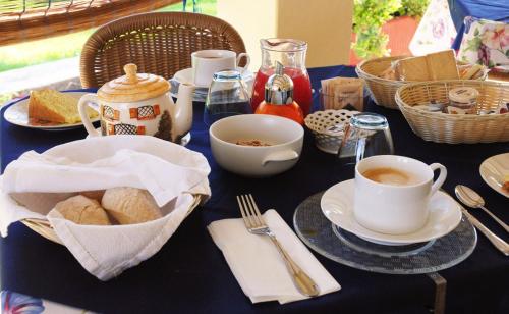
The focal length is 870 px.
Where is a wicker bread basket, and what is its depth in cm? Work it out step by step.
Pixel: (52, 236)
Opposite edges: (23, 223), (199, 203)
Size in pixels = √((199 − 23)² + (223 − 203)²) = 177 px
True size ≈ 19.5 cm
Distance = focal length × true size ÷ size in pixels = 870 × 19.5 ÷ 177 = 95.8 cm
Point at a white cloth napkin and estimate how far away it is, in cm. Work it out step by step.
Pixel: (268, 260)
Opposite edges: (208, 227), (338, 290)
Size in pixels = √((338 − 208)² + (290 − 227)²) = 144 px
True size ≈ 16.4 cm
Distance = focal length × true size ÷ size in pixels = 870 × 16.4 ÷ 144 = 99.1 cm
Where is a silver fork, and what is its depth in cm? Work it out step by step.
Pixel: (265, 230)
Opposite edges: (237, 196), (314, 296)
Size in pixels = √((314 − 237)² + (296 − 196)²) = 126 px
True size ≈ 15.2 cm
Distance = focal length × true size ÷ size in pixels = 870 × 15.2 ÷ 126 = 105.0 cm
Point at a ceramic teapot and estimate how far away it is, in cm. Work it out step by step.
Pixel: (139, 107)
Opposite edges: (78, 104), (191, 109)
Size in pixels = √((191 − 78)² + (109 − 104)²) = 113 px
True size ≈ 15.6 cm
Distance = focal length × true size ÷ size in pixels = 870 × 15.6 ÷ 113 = 120.1 cm
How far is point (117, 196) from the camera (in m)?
1.027
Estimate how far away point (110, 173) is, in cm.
105.1
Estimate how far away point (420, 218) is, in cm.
100.4
